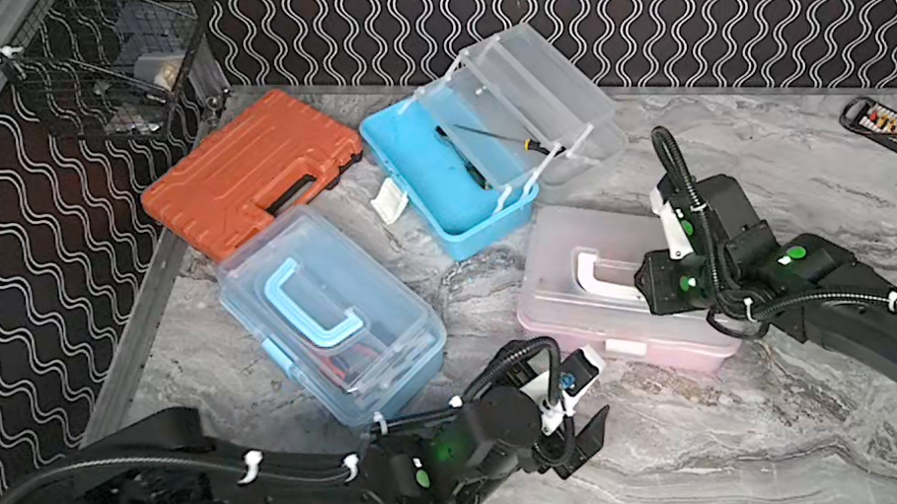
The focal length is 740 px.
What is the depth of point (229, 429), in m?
0.88
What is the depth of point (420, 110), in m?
1.10
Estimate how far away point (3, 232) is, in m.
0.77
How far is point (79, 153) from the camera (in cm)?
90.4
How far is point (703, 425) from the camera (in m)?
0.88
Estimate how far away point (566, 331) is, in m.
0.88
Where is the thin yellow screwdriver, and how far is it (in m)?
(529, 145), 1.042 m
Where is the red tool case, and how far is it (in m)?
(291, 151), 1.078 m
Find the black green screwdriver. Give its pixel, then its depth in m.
(446, 136), 1.060 m
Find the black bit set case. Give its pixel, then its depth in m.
(883, 124), 1.164 m
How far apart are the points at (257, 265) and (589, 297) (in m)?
0.40
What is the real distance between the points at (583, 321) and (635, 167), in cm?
32.7
